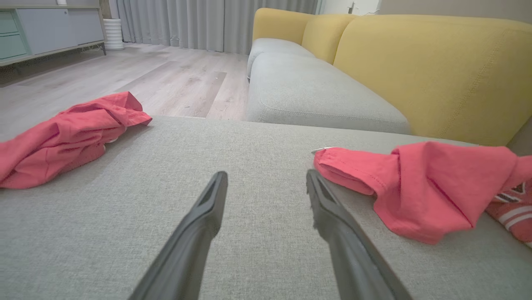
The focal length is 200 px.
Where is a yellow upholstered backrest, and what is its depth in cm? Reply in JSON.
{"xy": [446, 65], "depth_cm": 63.5}
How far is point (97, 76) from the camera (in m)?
1.702
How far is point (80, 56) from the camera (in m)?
2.181
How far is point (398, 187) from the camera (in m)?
0.232
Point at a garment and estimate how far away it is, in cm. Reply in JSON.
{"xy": [60, 145], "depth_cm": 23.0}
